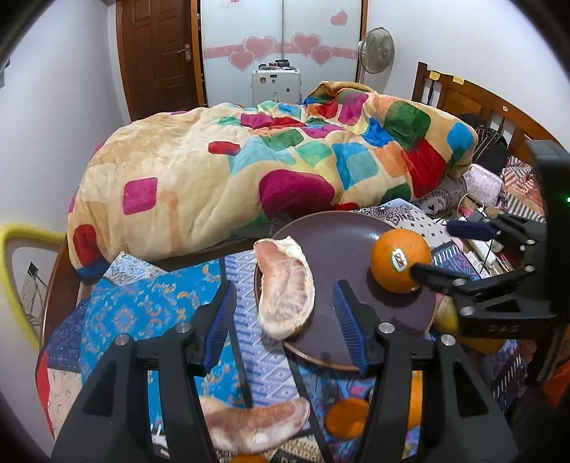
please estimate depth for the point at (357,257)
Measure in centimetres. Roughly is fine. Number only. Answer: 24
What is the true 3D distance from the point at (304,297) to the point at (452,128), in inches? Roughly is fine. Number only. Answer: 24
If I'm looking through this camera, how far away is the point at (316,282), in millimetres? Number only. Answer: 222
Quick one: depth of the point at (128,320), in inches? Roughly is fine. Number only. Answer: 7
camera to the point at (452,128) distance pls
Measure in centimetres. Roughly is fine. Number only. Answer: 43
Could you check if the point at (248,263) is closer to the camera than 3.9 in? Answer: no
